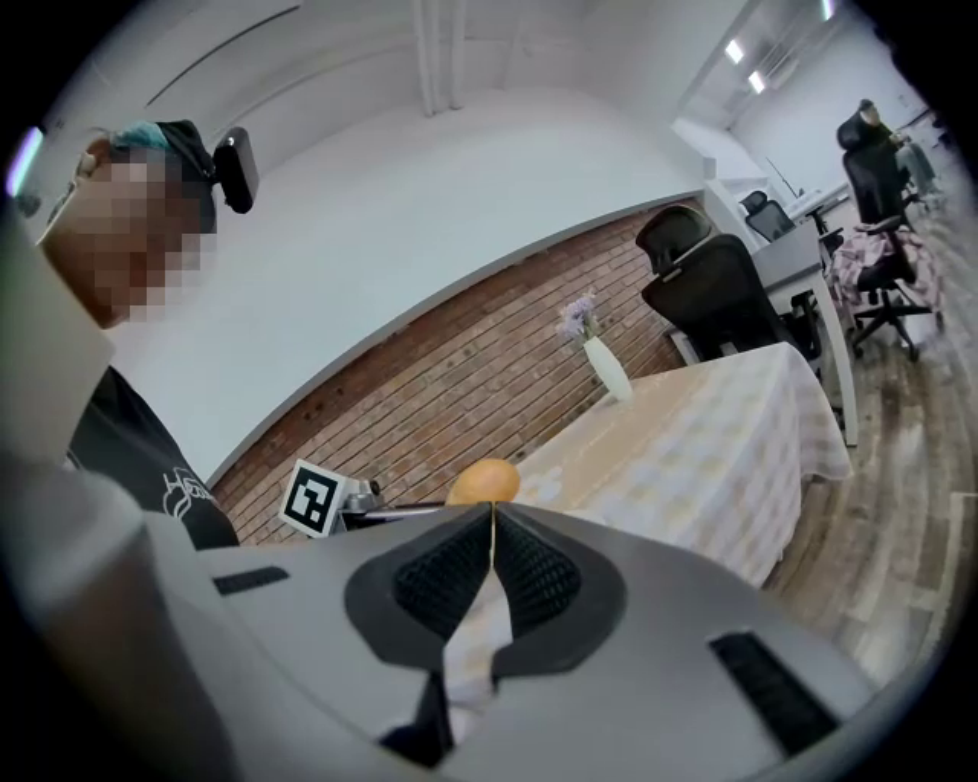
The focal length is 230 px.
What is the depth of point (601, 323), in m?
1.036
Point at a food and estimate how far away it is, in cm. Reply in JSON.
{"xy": [491, 478], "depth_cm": 22.5}
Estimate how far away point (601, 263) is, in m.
1.081
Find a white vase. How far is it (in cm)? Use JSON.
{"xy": [602, 359], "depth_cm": 65.4}
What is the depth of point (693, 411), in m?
0.352
